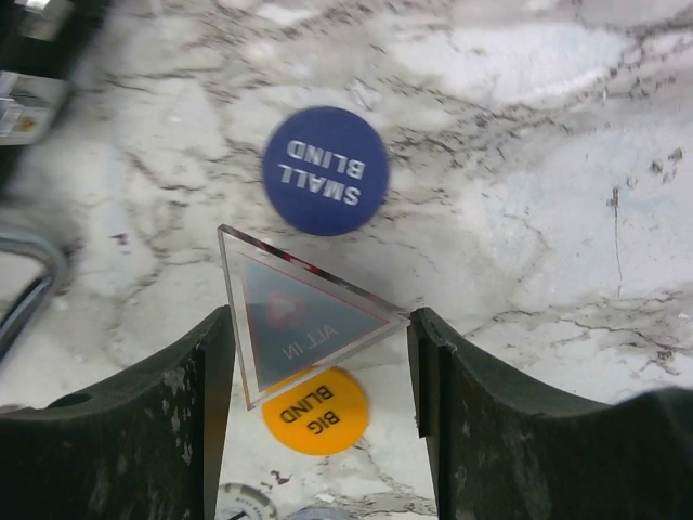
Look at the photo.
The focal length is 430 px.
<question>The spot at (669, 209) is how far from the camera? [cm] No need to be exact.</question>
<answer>Its depth is about 15 cm.</answer>
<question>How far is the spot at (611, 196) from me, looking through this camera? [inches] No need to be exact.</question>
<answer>The camera is 6 in from the spot at (611, 196).</answer>
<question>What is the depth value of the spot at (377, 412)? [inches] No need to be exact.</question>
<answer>The depth is 8 in.</answer>
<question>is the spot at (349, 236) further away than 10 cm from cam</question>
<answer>yes</answer>
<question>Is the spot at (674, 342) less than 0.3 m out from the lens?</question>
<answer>yes</answer>
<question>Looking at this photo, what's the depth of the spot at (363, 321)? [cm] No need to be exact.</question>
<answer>Estimated at 14 cm.</answer>
